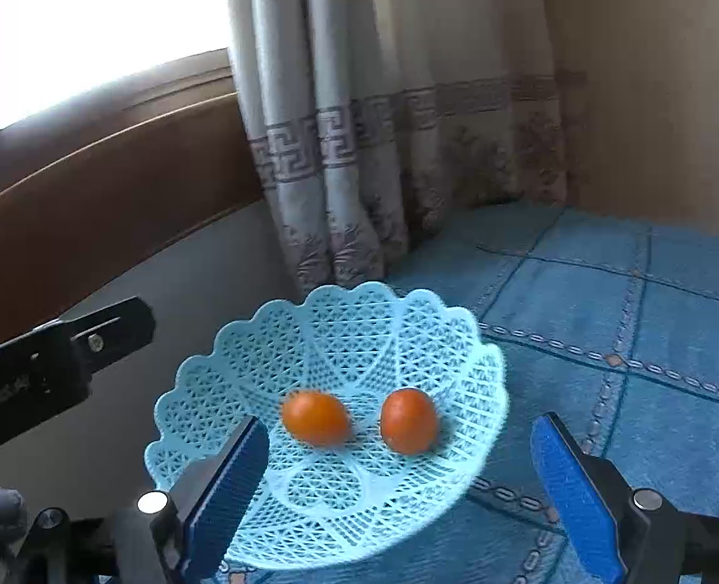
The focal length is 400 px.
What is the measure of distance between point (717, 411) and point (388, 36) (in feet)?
1.52

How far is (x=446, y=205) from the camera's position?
1.600 ft

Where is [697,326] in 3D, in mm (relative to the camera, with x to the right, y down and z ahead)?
(273, 25, 240)

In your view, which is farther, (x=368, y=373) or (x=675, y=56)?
(x=675, y=56)

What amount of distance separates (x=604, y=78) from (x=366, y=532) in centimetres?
111.5

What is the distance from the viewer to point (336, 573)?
171mm

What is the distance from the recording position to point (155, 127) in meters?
0.30

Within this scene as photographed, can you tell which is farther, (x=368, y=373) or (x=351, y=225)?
(x=351, y=225)

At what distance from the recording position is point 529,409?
0.763 feet

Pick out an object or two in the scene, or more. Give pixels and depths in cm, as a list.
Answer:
- light-blue lattice basket (228, 352): 28.8 cm
- blue quilted cloth (697, 339): 23.1 cm

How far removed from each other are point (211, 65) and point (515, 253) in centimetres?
41.4

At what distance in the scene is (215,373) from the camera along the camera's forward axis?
27.5 centimetres

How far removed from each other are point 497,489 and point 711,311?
0.25 metres

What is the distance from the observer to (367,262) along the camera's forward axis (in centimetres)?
36.0

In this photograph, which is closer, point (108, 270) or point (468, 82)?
point (108, 270)

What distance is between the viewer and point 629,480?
16.7cm

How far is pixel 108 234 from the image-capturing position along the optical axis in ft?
0.95

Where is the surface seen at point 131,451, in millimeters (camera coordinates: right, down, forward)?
(-223, 148, 318)
